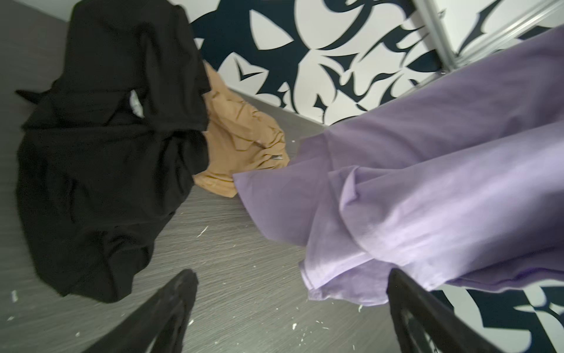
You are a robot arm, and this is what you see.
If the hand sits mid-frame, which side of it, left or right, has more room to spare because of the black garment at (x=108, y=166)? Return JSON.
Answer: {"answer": "right"}
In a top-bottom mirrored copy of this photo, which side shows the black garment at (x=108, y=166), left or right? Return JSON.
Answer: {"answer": "left"}
